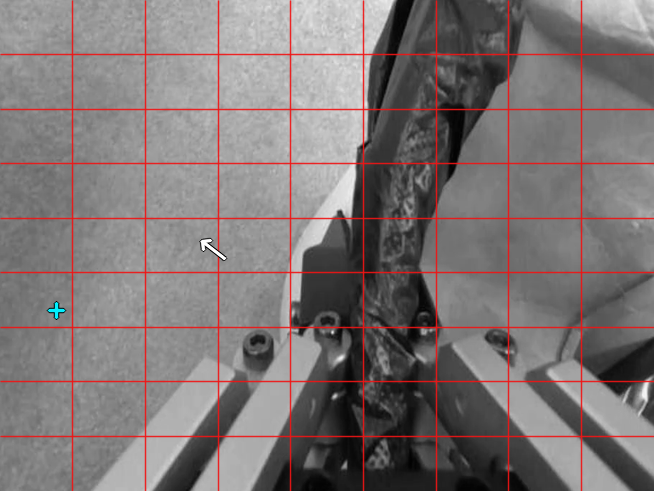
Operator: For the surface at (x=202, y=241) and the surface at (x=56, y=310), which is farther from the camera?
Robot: the surface at (x=202, y=241)
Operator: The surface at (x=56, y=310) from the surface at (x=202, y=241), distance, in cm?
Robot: 13.9 centimeters
